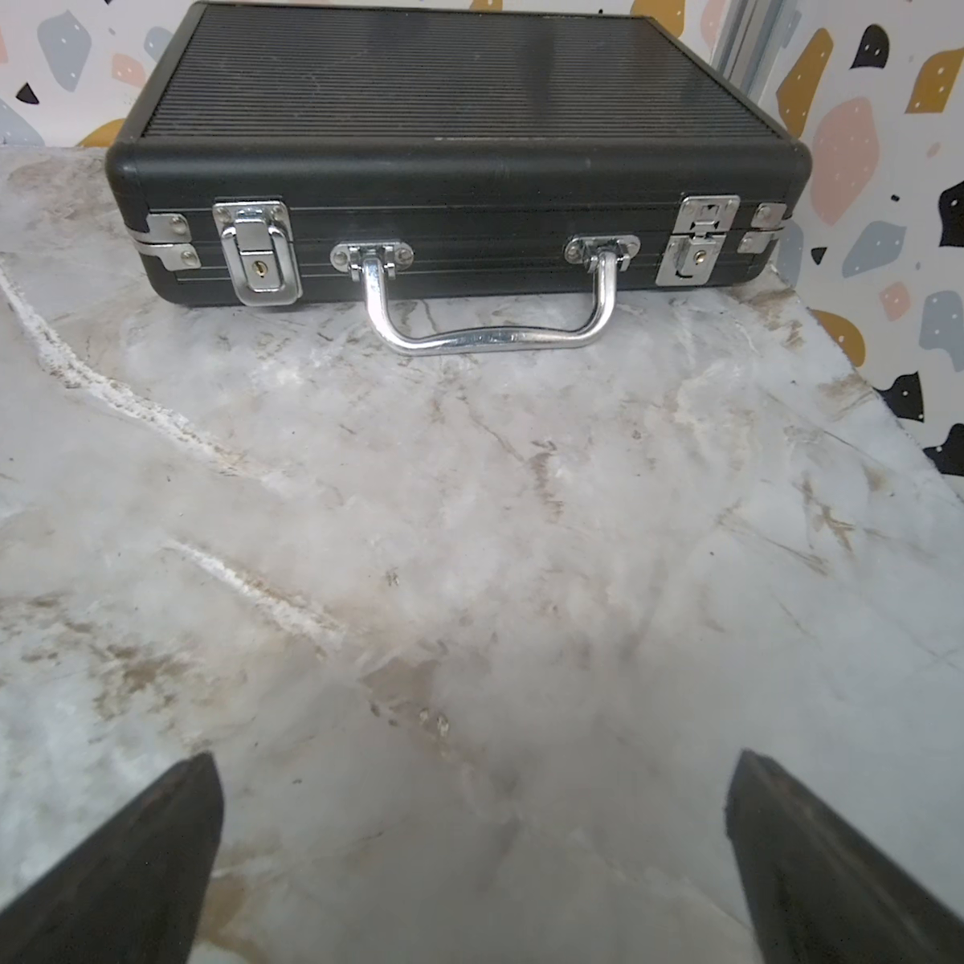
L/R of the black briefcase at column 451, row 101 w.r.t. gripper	Left.
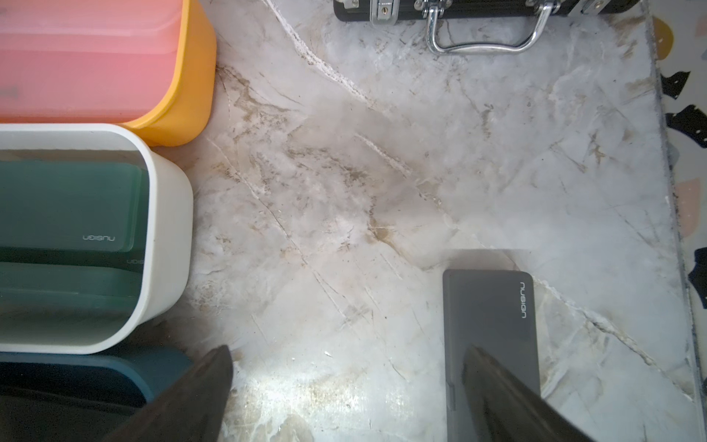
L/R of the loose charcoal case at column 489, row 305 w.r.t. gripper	Right.
